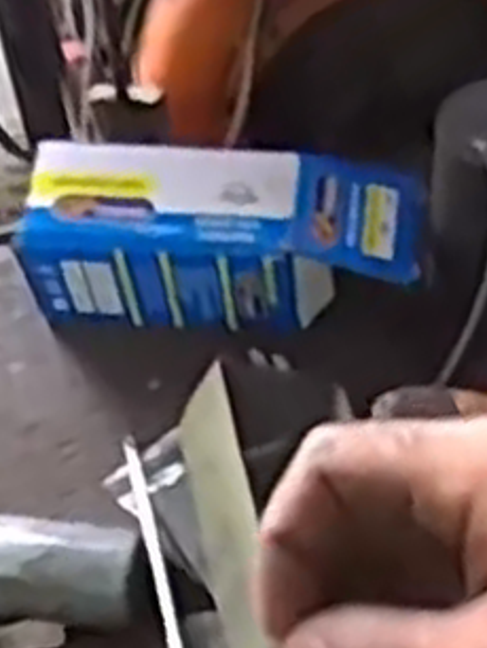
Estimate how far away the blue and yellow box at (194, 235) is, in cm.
66.2
